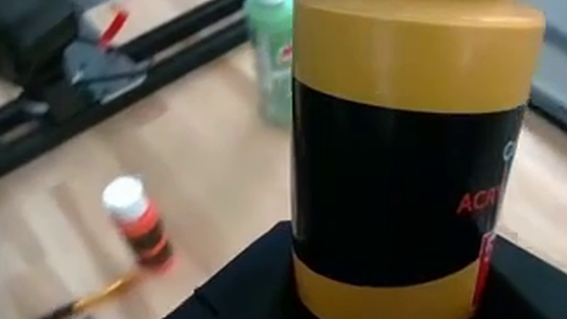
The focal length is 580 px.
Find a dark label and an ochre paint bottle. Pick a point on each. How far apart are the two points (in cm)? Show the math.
Dark label: pixel (398, 170), depth ~ 7.0 cm
Ochre paint bottle: pixel (418, 34), depth ~ 6.4 cm
Difference in the image plane ~ 1.5 cm
Depth difference = 7.0 - 6.4 = 0.6 cm
Total distance = sqrt(difference in the image plane**2 + depth difference**2) = sqrt(1.5**2 + 0.6**2) = 1.6 cm
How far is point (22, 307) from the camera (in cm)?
47.1
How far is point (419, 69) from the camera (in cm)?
6.5
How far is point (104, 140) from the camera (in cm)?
58.5
